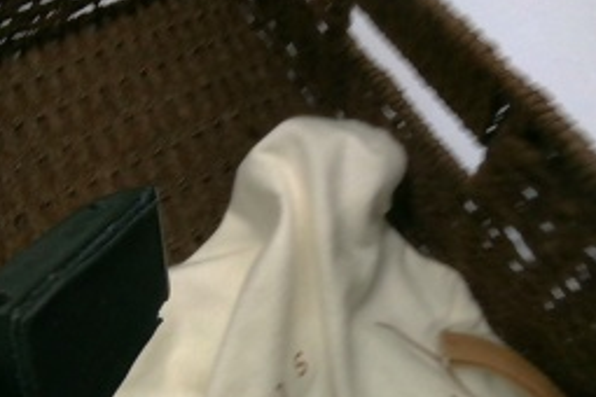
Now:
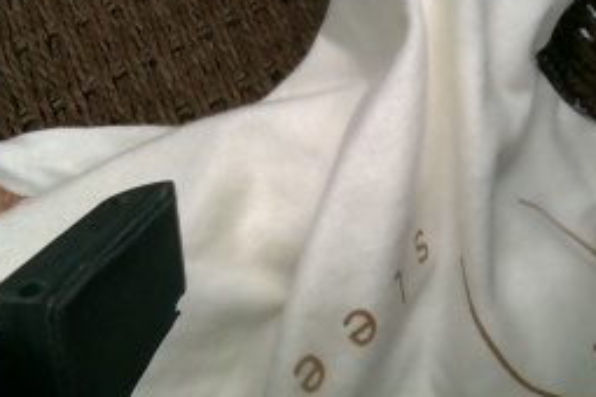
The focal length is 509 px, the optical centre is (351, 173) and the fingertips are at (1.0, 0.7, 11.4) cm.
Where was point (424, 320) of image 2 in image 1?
out of view
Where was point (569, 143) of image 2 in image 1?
[413, 277]
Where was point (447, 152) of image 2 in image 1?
[315, 295]
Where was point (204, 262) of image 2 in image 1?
[140, 390]
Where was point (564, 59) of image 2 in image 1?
[407, 216]
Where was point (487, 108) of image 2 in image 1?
[337, 263]
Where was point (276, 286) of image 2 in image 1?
out of view
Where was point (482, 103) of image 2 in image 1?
[332, 260]
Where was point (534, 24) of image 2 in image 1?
[368, 203]
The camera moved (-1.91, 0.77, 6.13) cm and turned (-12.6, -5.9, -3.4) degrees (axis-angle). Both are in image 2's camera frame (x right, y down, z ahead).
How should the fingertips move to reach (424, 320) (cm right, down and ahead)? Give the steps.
Match in image 1: out of view, so can't triangulate
Estimated depth ≈ 13.2 cm
Right of the camera = (x - centre x) * depth / focal length = (424 - 351) * 13.2 / 509 = 1.9 cm
Down from the camera = (y - centre y) * depth / focal length = (320 - 173) * 13.2 / 509 = 3.8 cm
From the fingertips = (right, down, depth) - fingertips = (1.9, 3.8, 13.2) - (1.0, 0.7, 11.4) = (0.9, 3.1, 1.8) cm
If I closed now, would that point be between the fingertips? no
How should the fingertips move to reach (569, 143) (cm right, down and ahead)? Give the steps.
Match in image 1: (413, 277)
Lens distortion: small
Corrected for the turn = (413, 277) rotated by (12.6, 5.9, 3.4) degrees = (462, 169)
Parallax in x = 462 - 569 = -107 px
Pixels from centre = 462 - 351 = 111 px
Depth = (focal length * move right - pixels from centre * move ahead) / parallax = (509 * (-1.91) - 111 * 6.13) / (-107) = (-972.19 - 680.43) / (-107) = -1652.62 / (-107) = 15.4 cm
Right of the camera = (x - centre x) * depth / focal length = (569 - 351) * 15.4 / 509 = 6.6 cm
Down from the camera = (y - centre y) * depth / focal length = (143 - 173) * 15.4 / 509 = -0.9 cm
From the fingertips = (right, down, depth) - fingertips = (6.6, -0.9, 15.4) - (1.0, 0.7, 11.4) = (5.6, -1.6, 4.0) cm
If I closed now, would that point be between the fingertips? no
